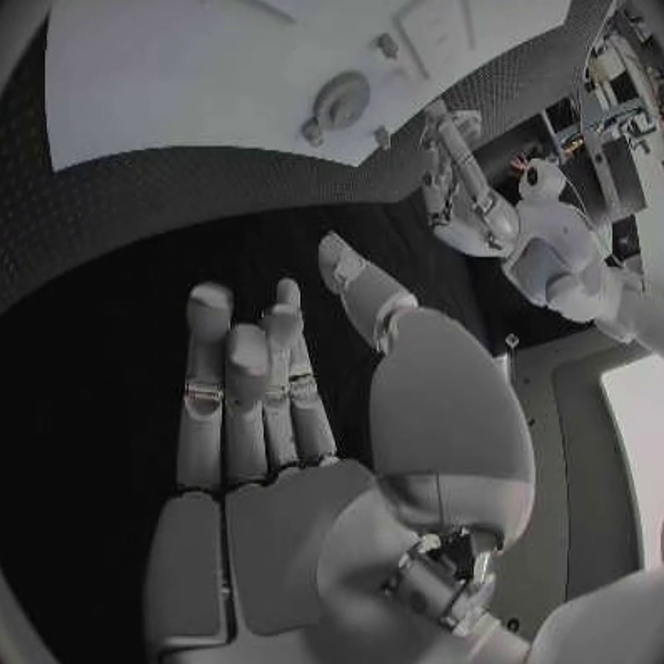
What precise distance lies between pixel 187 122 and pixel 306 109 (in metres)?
0.114

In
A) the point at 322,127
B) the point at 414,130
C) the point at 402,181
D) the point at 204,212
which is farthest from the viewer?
the point at 402,181

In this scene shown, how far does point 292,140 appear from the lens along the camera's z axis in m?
0.216

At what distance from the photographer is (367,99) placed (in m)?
0.183

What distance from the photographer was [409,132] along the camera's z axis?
1.031ft

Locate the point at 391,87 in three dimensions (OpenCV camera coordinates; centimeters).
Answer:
(6.6, -22.5, 19.3)

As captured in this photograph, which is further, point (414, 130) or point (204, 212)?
point (414, 130)

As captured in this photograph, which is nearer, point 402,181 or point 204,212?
point 204,212

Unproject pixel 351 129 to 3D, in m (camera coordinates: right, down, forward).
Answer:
(0.023, -0.209, 0.244)

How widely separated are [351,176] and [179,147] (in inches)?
12.63

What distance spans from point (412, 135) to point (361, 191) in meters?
0.177

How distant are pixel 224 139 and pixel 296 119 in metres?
0.073

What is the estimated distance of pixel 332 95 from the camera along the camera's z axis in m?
0.164

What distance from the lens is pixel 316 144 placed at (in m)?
0.207

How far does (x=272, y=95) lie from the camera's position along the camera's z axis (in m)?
0.146

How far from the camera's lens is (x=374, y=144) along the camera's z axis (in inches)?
12.07

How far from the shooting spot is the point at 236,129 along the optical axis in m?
0.159

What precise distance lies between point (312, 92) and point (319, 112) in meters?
0.019

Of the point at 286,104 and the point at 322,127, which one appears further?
the point at 322,127

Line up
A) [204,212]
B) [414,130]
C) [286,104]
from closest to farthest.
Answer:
[286,104] → [204,212] → [414,130]

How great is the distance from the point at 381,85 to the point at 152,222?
0.277 m

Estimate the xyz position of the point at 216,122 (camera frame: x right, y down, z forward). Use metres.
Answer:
(-0.096, -0.137, 0.139)

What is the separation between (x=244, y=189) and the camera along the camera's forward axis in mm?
253
